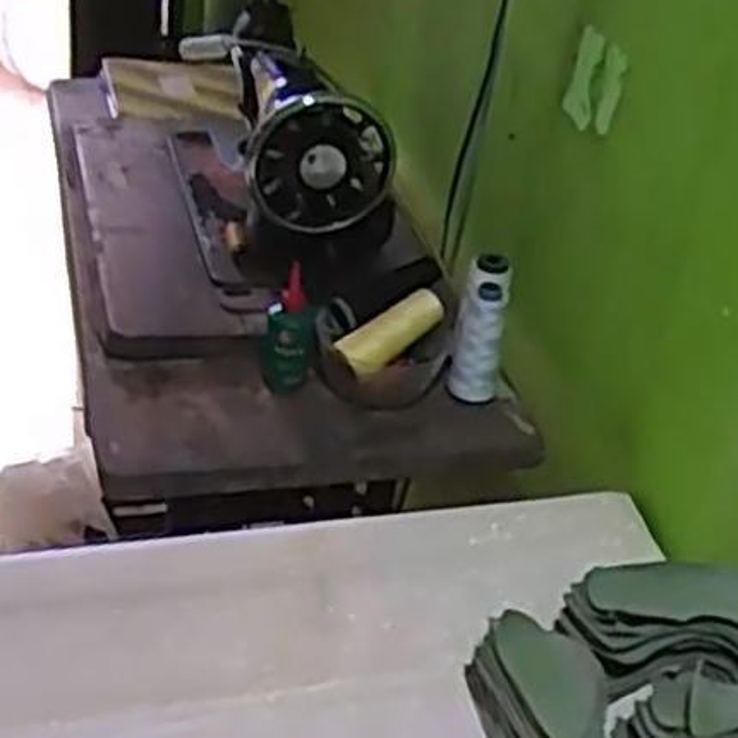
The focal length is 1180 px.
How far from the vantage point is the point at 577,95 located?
3.563 feet

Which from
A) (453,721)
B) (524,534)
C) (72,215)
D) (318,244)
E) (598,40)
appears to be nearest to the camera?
(453,721)

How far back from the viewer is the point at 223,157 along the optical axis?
4.689 ft

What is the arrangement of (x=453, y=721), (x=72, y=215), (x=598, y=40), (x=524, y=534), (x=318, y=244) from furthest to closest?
1. (x=72, y=215)
2. (x=318, y=244)
3. (x=598, y=40)
4. (x=524, y=534)
5. (x=453, y=721)

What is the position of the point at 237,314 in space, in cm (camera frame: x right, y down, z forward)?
(-12.9, -5.4, 117.0)

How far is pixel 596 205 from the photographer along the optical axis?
1085 mm

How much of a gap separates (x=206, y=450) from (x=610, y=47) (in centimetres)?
49.7

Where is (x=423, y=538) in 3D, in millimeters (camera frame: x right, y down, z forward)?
(43, 133, 935)

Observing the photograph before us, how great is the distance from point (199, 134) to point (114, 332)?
1.615 feet

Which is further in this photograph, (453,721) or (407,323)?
(407,323)

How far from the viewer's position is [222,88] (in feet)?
5.394

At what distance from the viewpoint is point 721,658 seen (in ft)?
2.669

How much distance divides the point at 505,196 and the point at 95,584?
0.639 metres

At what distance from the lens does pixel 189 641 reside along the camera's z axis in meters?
0.823

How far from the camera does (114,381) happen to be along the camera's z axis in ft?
3.536

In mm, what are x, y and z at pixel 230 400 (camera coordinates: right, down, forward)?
(-125, 29, 1076)

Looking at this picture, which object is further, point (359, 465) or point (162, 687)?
point (359, 465)

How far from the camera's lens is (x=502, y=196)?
1272 millimetres

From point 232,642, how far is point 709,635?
1.080 ft

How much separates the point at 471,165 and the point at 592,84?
25.2 centimetres

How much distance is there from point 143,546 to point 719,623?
41.8 cm

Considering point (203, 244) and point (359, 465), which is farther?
point (203, 244)

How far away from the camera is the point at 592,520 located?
3.177 ft
